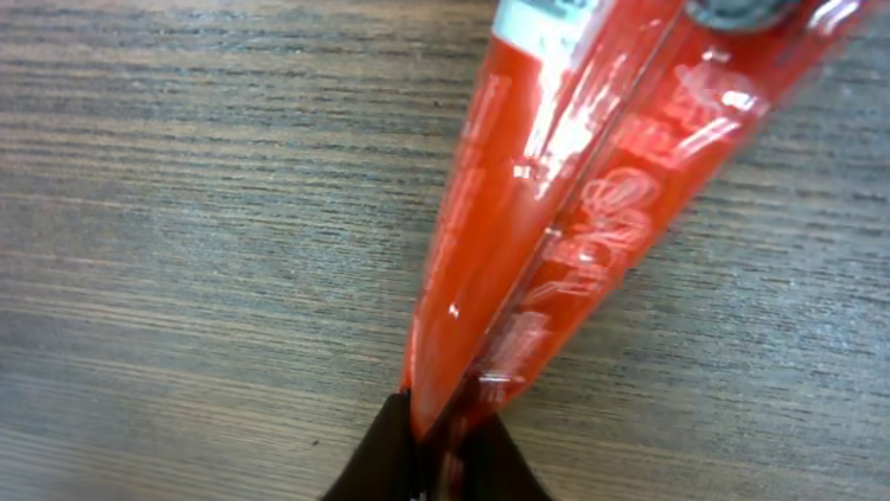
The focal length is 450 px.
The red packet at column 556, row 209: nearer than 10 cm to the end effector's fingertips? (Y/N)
Y
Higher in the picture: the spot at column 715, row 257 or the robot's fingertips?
the spot at column 715, row 257
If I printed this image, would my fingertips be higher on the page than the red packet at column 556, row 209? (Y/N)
N
